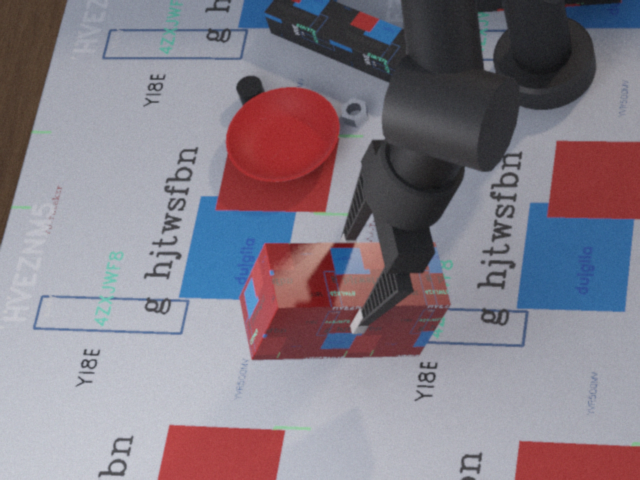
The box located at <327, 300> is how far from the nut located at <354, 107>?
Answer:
0.41m.
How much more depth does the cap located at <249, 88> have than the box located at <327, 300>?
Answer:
0.38m.
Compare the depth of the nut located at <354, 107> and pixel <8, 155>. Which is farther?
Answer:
Pixel <8, 155>.
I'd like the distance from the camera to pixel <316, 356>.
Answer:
2.12m.
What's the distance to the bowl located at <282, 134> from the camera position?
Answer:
2.41m.
